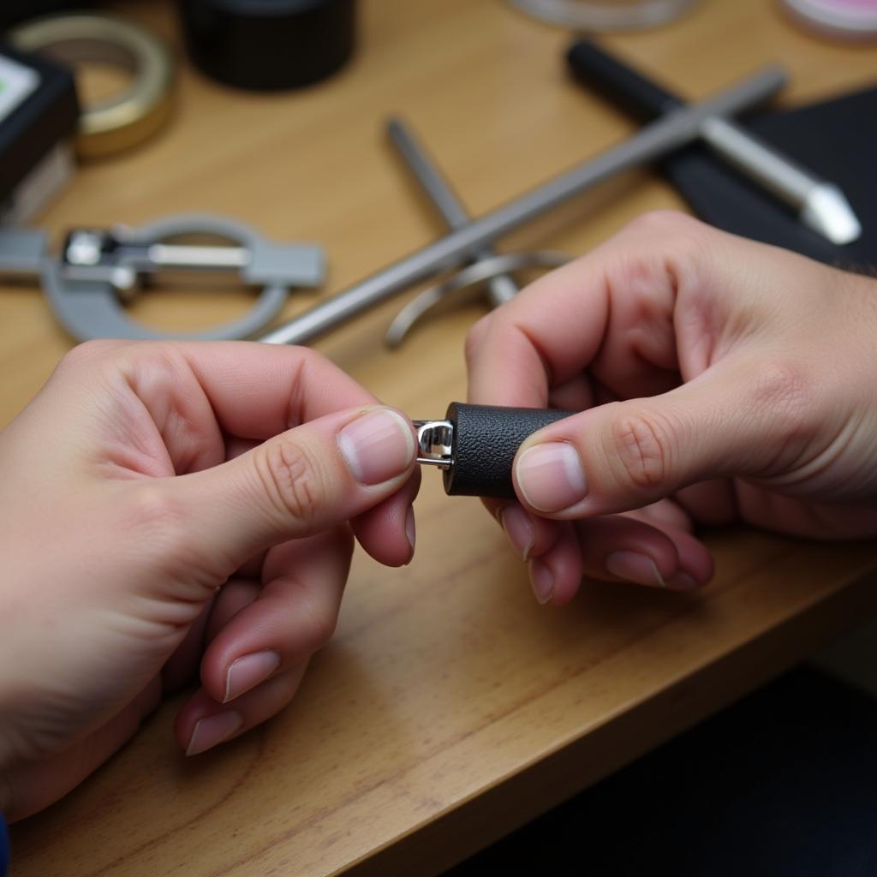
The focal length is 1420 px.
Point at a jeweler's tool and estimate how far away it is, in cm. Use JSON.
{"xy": [532, 207], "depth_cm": 58.0}
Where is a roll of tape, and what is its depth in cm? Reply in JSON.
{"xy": [116, 51], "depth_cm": 64.6}
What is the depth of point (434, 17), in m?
0.683
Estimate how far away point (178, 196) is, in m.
0.602
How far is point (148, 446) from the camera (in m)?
0.446
